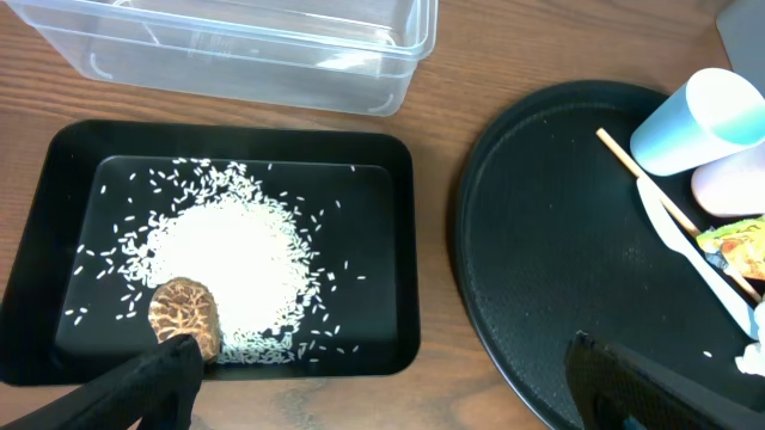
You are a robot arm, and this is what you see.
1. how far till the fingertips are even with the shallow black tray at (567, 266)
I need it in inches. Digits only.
8.6
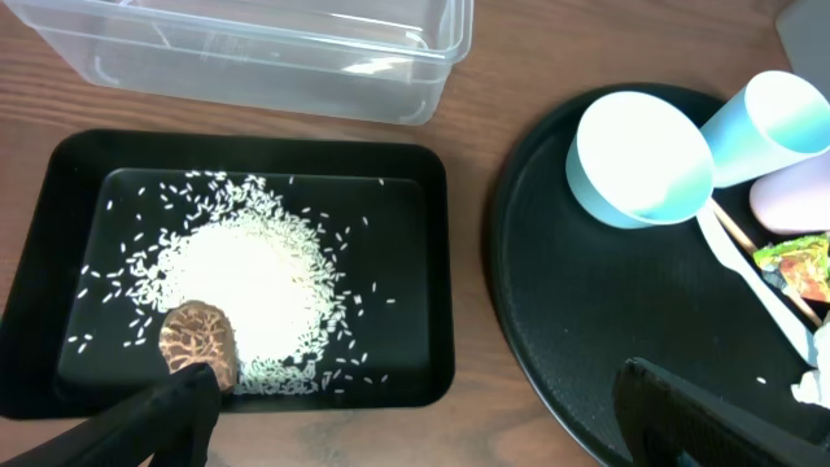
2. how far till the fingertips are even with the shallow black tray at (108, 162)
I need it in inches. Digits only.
9.1
